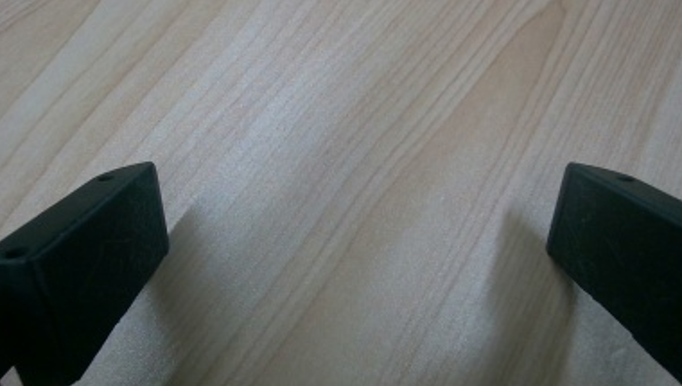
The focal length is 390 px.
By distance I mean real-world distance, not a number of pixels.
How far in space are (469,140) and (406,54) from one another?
0.033m

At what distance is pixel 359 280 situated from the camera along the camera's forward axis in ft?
0.308

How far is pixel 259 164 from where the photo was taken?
0.104 meters

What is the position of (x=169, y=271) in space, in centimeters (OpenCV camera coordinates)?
(-4.1, 1.9, 9.3)

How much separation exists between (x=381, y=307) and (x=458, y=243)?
0.025 metres

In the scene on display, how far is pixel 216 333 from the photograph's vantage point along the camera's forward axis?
8.9cm

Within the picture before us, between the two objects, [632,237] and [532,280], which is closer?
[632,237]

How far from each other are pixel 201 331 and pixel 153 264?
2.1 cm

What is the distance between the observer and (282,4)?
0.124 meters

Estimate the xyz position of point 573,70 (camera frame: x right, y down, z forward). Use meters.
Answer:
(0.070, -0.037, 0.117)

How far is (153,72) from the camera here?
4.45 inches

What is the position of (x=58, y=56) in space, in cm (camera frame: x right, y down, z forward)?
(-8.6, -4.1, 11.4)

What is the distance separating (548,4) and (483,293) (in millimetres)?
98

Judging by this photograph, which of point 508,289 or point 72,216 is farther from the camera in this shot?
point 508,289

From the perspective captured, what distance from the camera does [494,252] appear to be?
0.097 metres

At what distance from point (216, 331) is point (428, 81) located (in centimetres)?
8.8

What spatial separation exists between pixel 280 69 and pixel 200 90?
2.4 cm

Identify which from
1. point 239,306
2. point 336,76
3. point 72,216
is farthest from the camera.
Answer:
point 336,76

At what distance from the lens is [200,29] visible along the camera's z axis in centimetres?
11.9

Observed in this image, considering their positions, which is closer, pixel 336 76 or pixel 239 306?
pixel 239 306

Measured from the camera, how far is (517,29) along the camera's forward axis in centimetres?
12.2

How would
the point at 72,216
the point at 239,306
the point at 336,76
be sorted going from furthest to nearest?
the point at 336,76, the point at 239,306, the point at 72,216

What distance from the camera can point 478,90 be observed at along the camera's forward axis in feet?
0.373
